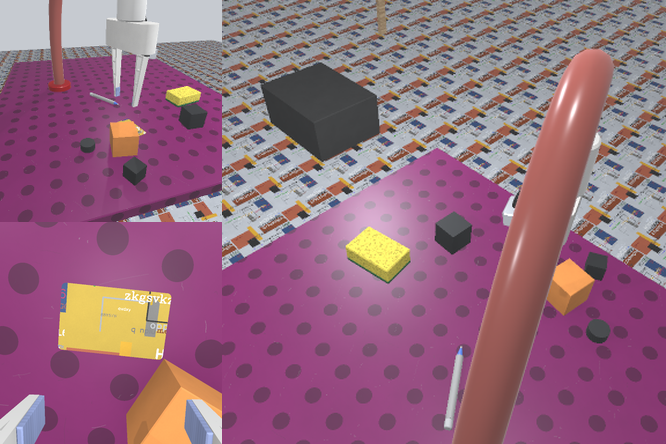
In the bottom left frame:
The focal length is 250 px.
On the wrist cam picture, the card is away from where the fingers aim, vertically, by 0.026 meters up.
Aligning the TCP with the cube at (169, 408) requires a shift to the right.
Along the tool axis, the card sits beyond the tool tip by 0.097 meters.
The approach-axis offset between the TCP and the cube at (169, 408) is 0.039 meters.
